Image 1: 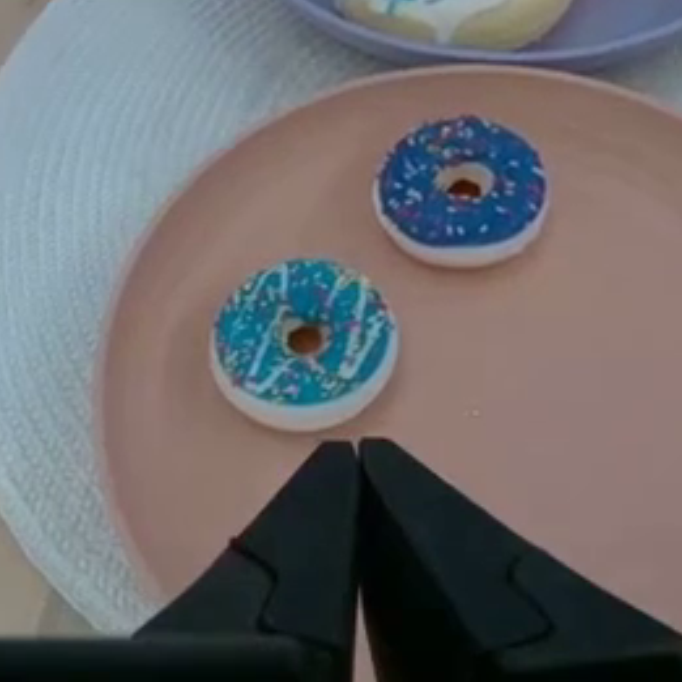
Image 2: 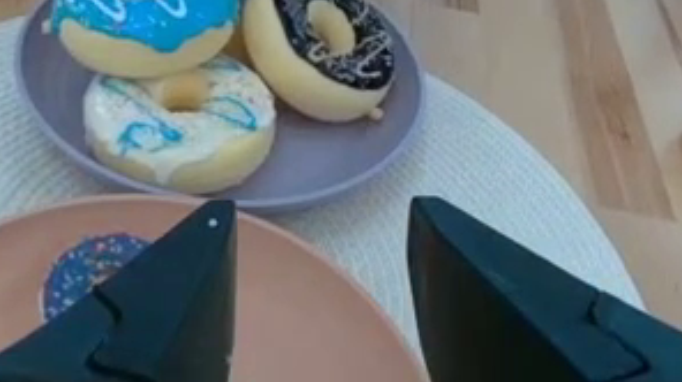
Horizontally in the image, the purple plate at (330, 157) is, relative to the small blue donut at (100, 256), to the right.
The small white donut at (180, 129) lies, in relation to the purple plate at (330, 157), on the left side of it in the image.
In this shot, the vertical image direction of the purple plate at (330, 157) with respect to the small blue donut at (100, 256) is up.
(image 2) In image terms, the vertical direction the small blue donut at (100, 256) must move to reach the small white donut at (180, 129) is up.
